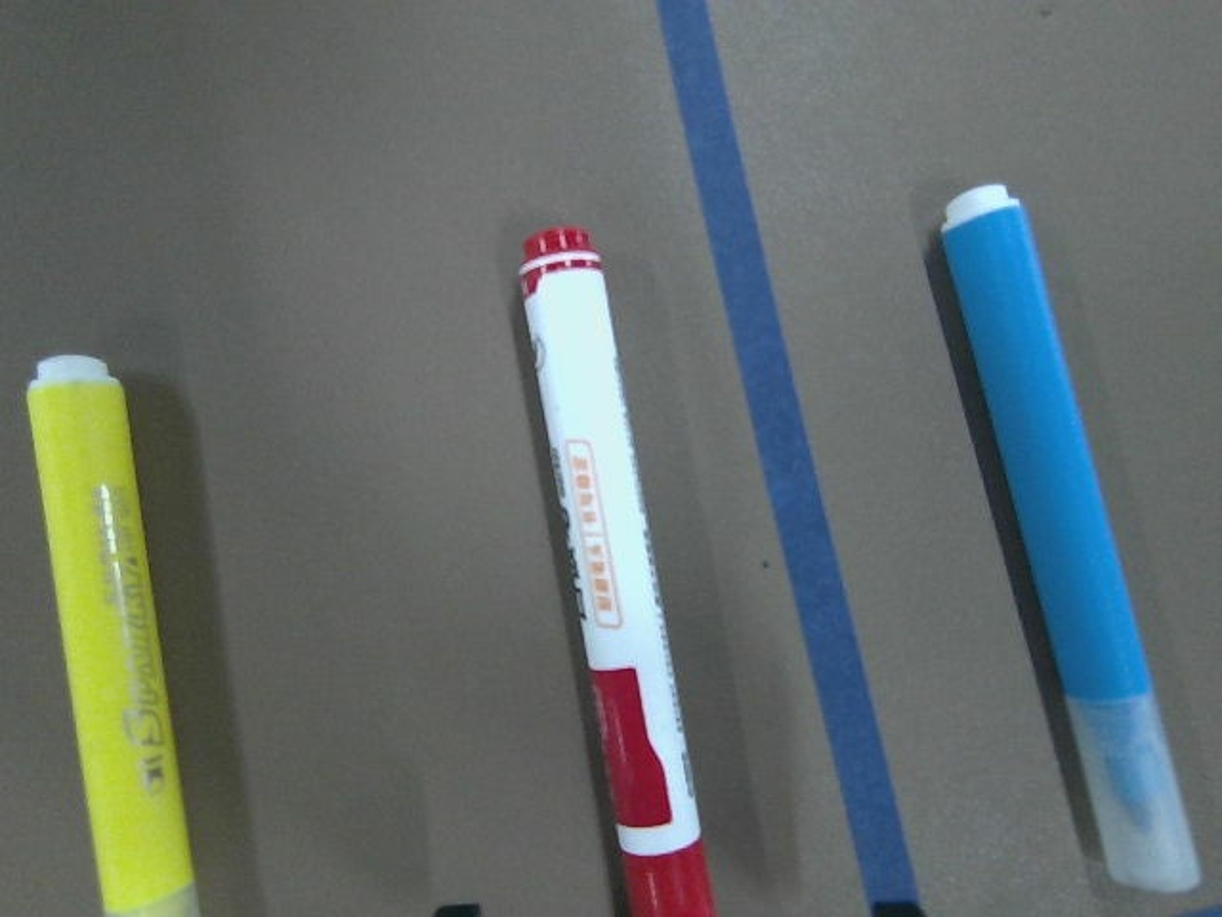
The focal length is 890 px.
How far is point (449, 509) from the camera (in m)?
0.17
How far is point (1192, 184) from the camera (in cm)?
18.1
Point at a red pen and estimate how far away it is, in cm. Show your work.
Position in the image: (606, 633)
Opposite edges: (575, 582), (654, 568)
Apparent span = √((654 - 575)² + (582 - 568)²) = 80 px
True span ≈ 1.5 cm
Depth = focal length · true span / apparent span = 890 · 1.5 / 80 = 16.7 cm
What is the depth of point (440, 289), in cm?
17.5
